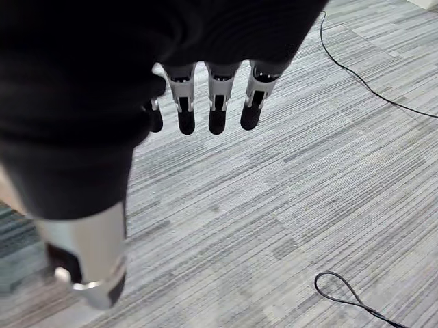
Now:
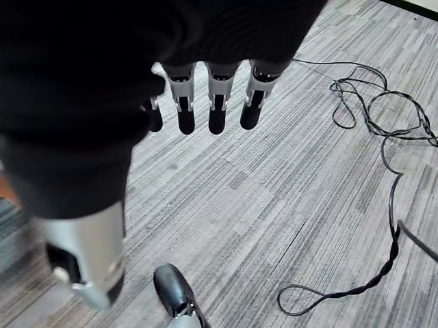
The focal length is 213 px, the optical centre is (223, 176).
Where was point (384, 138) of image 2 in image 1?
moved
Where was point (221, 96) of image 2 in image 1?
on the gripper
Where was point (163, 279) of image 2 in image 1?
out of view
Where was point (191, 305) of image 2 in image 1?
out of view
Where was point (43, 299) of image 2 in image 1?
out of view
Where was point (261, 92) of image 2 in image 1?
on the gripper
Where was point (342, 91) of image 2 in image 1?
moved
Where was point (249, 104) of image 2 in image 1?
on the gripper
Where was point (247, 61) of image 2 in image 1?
on the gripper
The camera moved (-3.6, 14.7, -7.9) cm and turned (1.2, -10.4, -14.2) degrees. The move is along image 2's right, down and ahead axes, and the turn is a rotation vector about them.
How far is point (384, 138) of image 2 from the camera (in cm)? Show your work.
Match in image 1: it moved, so can't triangulate
Depth by eye ~ 5.7 cm
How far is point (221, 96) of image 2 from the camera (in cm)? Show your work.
Match in image 1: it moves with the camera, so can't triangulate
Depth by eye ~ 16.5 cm
